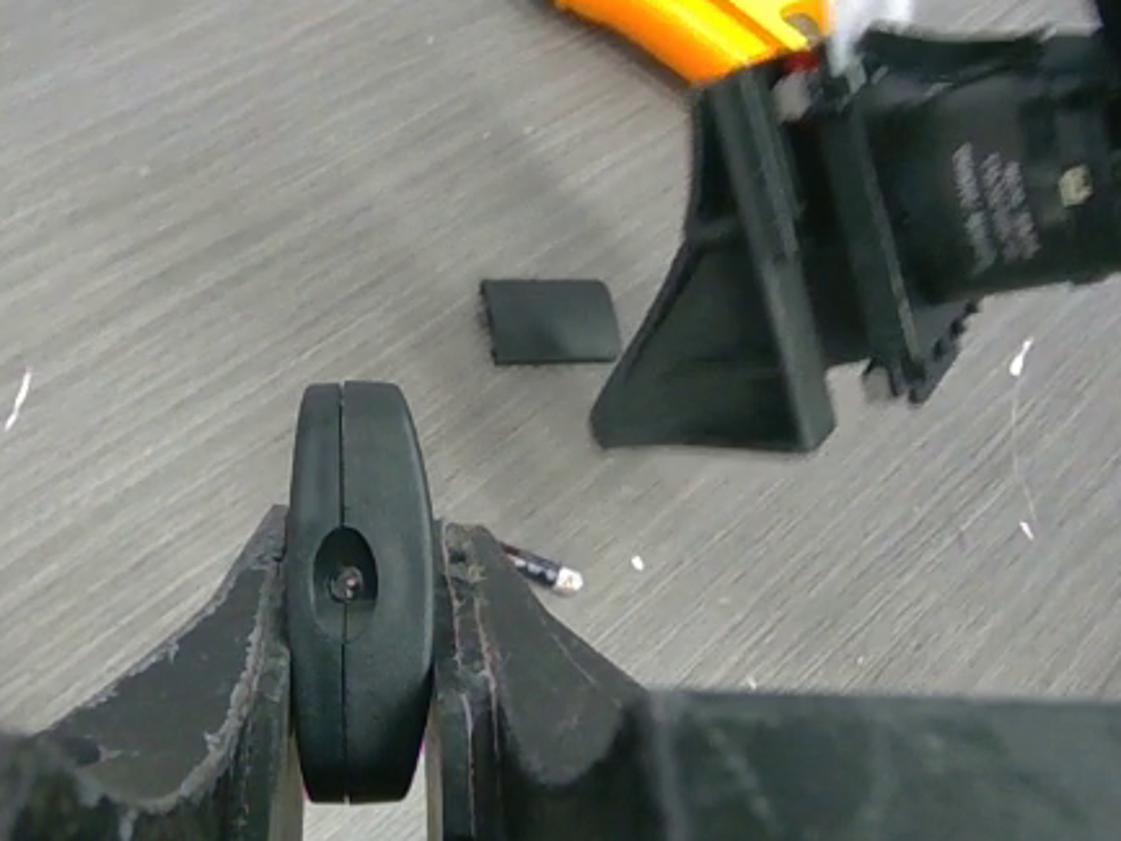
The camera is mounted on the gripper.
<question>When the small flat black cover at <552, 316> is moved to the remote control, is the motion up or down in the image?</question>
<answer>down</answer>
<question>Suppose the small flat black cover at <552, 316> doesn't move. Would the remote control have to travel farther from the camera or closer to the camera to reach it?</question>
<answer>farther</answer>
<question>To place the remote control at the small flat black cover at <552, 316>, which direction across the image would it travel, left or right?</question>
<answer>right</answer>
